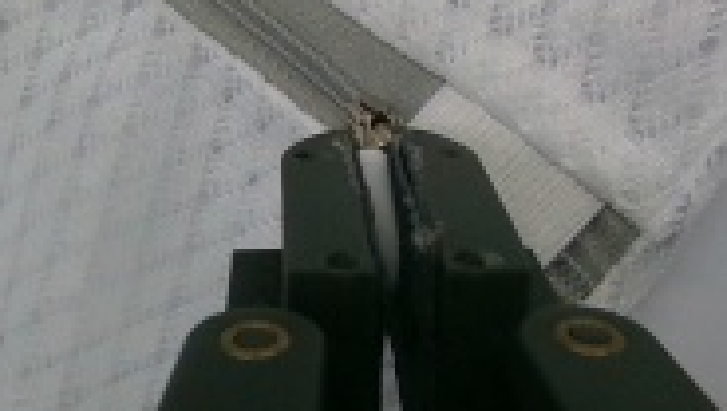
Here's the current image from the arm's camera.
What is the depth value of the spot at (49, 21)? 14.5 centimeters.
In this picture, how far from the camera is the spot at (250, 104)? 12.9 centimeters.
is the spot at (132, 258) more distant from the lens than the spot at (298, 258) Yep.
